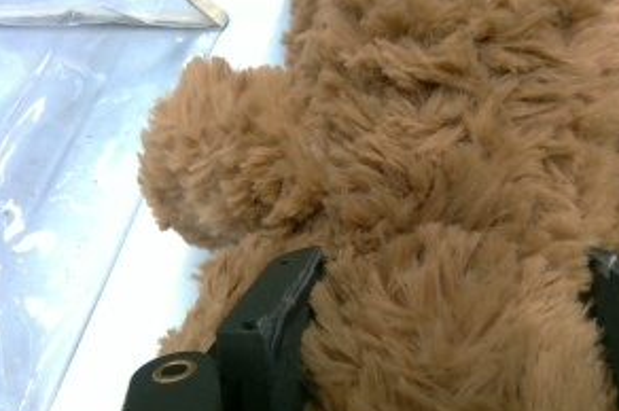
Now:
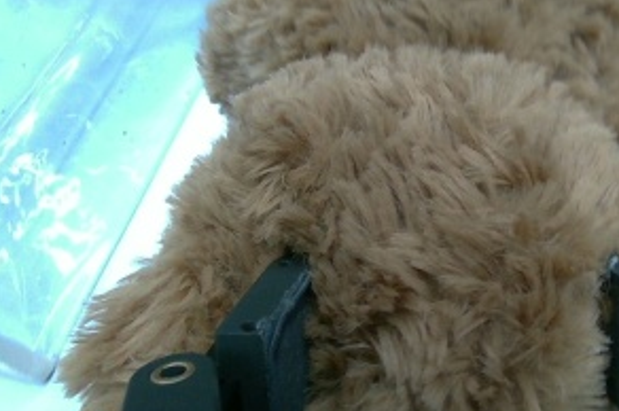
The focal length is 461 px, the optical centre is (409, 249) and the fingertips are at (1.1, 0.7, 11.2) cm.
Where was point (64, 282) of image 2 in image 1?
[46, 341]
